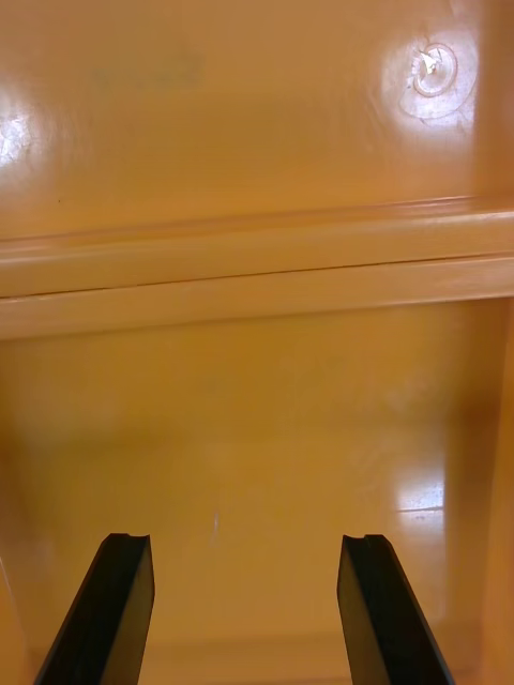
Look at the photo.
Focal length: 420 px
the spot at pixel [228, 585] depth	26.5cm
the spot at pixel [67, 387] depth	22.8cm
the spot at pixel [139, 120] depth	19.2cm
